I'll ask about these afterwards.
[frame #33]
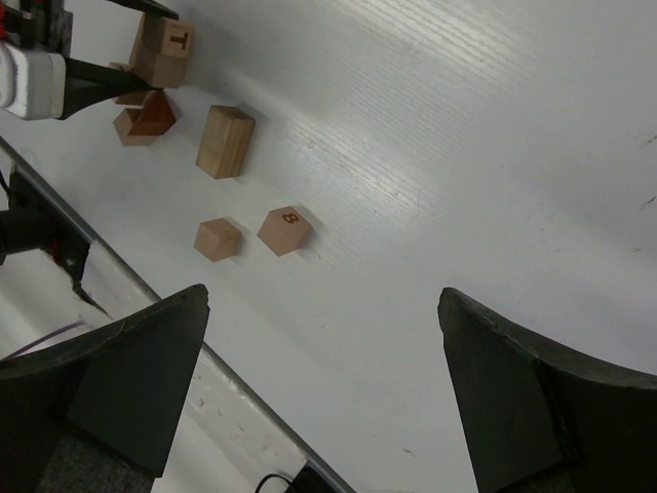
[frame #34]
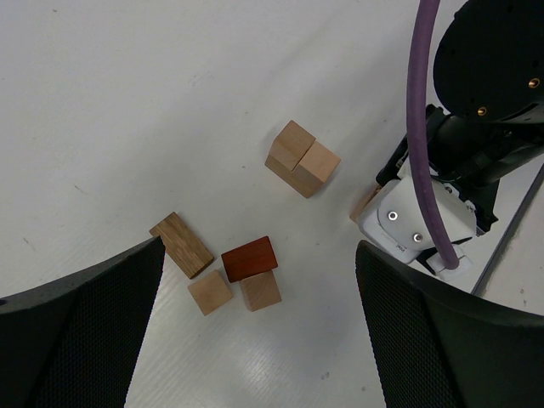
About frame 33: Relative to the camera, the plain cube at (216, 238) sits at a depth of 39cm.
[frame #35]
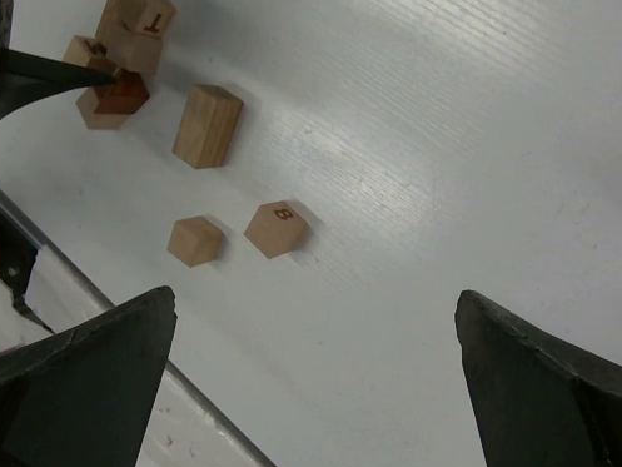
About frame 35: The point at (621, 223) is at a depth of 27cm.
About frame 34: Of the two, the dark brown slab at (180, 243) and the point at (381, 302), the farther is the dark brown slab at (180, 243).
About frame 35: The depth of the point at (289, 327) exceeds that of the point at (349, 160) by 6cm.
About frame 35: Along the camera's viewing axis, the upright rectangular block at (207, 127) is 38cm out.
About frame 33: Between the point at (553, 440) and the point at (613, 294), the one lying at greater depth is the point at (613, 294).
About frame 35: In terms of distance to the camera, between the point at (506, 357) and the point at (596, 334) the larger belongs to the point at (596, 334).
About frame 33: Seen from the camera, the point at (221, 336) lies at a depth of 47cm.
